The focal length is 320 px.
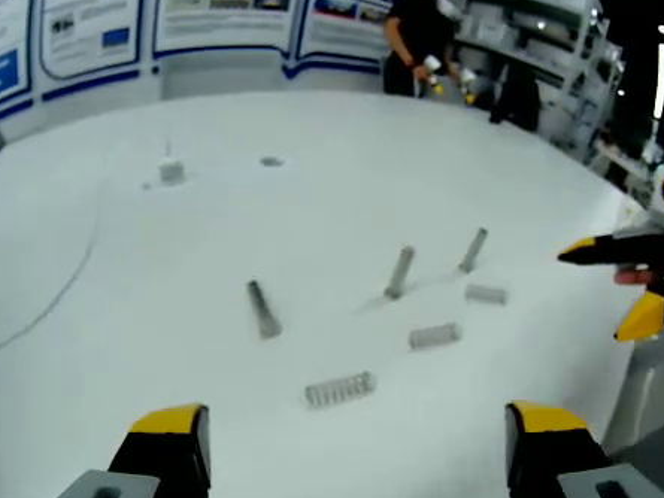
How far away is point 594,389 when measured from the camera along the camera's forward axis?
234 millimetres

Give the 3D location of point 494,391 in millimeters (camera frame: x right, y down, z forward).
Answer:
(144, 127, 235)

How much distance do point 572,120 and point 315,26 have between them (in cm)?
240.8

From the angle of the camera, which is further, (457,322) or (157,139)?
(157,139)

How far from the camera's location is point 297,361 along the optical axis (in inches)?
9.47

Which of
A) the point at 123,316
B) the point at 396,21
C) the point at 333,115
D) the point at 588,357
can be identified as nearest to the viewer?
the point at 123,316

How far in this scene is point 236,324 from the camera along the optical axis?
0.259m

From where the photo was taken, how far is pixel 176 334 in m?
0.239

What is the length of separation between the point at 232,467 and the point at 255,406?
51 millimetres

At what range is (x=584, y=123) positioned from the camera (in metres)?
2.255

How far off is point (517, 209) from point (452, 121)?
27.75 inches

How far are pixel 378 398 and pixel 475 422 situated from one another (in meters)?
0.085

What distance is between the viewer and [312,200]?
437 mm

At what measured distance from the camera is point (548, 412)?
0.077 m

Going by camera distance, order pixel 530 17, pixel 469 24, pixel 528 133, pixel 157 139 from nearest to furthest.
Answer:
pixel 157 139 < pixel 528 133 < pixel 469 24 < pixel 530 17

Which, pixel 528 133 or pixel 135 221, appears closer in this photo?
pixel 135 221

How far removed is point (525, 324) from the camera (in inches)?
12.00

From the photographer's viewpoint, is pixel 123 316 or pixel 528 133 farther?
pixel 528 133

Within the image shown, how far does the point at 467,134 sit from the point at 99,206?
1.044m

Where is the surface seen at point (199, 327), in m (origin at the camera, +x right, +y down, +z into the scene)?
(-0.115, 0.066, 0.250)

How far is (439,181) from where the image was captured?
22.45 inches

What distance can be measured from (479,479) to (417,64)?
5.276 ft

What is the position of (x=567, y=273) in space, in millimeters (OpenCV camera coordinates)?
(374, 36, 401)
